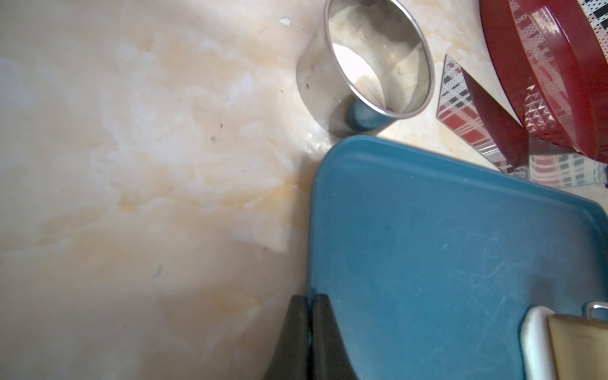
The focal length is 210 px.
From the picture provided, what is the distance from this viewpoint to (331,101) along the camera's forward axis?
10.9cm

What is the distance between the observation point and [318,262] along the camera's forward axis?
0.103 metres

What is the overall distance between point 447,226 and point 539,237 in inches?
4.28

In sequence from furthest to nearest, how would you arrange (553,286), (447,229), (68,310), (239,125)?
(553,286) > (447,229) > (239,125) > (68,310)

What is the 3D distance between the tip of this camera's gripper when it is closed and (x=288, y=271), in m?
0.017

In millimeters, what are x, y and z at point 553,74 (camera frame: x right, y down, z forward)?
(340, -146, 293)

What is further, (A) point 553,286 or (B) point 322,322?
(A) point 553,286

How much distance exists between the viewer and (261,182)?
0.106 m

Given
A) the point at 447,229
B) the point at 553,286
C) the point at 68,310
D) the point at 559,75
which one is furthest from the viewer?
the point at 559,75

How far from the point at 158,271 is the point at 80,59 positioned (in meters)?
0.085

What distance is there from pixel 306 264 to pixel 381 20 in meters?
0.137

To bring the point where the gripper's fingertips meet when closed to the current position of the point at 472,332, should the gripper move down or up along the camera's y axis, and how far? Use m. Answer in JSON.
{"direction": "down", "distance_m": 0.031}

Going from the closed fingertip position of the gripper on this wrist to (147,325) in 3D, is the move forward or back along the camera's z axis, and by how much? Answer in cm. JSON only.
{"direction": "back", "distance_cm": 1.7}

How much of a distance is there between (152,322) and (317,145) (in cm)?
10.3

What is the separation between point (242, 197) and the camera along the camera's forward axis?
0.101 meters

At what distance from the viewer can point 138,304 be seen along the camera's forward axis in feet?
0.258

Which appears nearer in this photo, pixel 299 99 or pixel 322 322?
pixel 322 322

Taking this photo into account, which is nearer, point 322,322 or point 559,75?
point 322,322

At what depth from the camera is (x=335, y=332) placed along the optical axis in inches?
2.89

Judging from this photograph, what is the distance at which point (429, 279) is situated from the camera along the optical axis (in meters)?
0.125

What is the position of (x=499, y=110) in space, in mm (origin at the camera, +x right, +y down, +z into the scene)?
(200, -75, 220)

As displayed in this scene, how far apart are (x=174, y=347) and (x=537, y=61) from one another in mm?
459

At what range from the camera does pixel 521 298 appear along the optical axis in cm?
15.2

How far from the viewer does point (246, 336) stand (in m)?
0.090

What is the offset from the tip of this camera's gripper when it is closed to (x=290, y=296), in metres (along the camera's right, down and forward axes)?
(-0.008, -0.002, 0.006)

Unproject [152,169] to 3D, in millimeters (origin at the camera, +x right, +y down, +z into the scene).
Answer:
(-64, -7, 88)

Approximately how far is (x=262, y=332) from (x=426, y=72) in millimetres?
152
